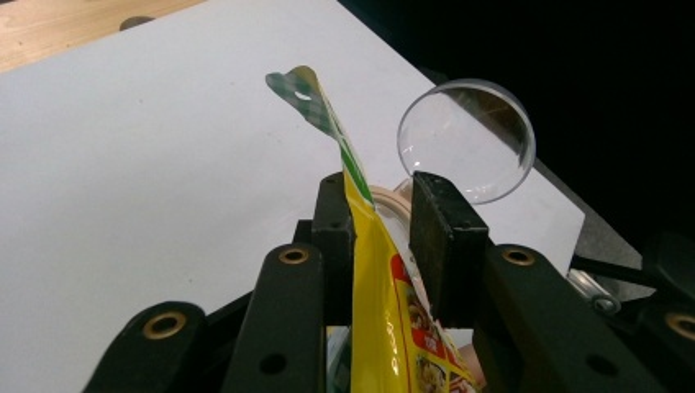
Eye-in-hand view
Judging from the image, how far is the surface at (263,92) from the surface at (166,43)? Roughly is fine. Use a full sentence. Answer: In the real scene, the surface at (263,92) and the surface at (166,43) are separated by 0.10 metres, point to point.
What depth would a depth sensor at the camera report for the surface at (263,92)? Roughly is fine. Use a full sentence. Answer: The surface at (263,92) lies at roughly 0.36 metres from the camera.
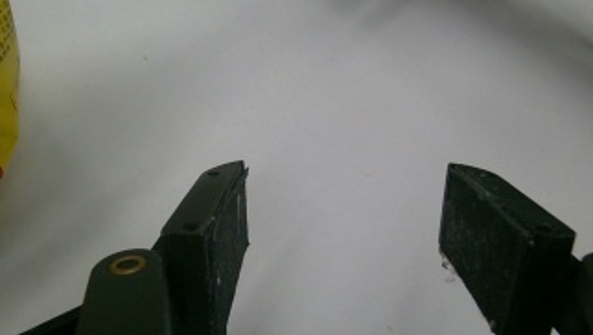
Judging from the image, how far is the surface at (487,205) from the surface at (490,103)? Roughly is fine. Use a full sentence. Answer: In the real scene, the surface at (487,205) and the surface at (490,103) are separated by 0.20 metres, point to point.
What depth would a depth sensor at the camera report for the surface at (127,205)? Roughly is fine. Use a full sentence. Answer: The surface at (127,205) lies at roughly 0.16 metres from the camera.
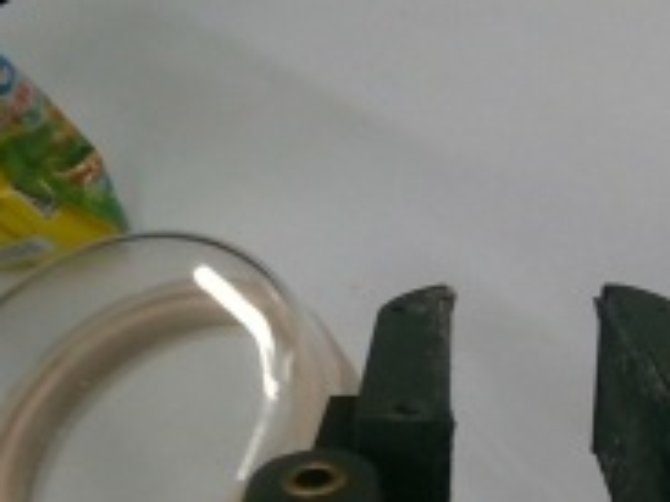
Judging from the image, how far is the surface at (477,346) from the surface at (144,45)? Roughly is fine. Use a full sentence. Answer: In the real scene, the surface at (477,346) and the surface at (144,45) are separated by 0.30 metres, point to point.
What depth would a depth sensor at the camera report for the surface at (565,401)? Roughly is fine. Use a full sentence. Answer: The surface at (565,401) lies at roughly 0.23 metres from the camera.
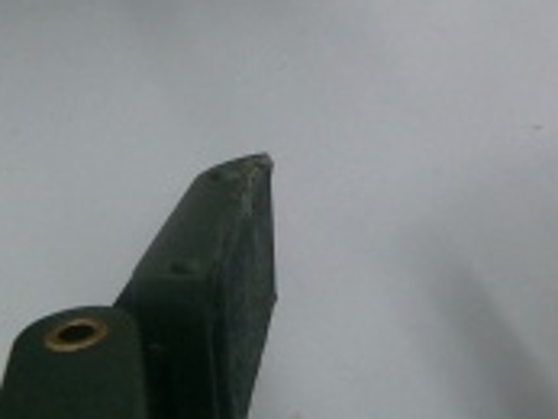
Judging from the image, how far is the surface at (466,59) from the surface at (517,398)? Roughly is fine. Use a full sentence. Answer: In the real scene, the surface at (466,59) and the surface at (517,398) are separated by 0.09 metres, point to point.
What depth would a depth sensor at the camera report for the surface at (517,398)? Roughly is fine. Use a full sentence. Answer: The surface at (517,398) lies at roughly 0.14 metres from the camera.
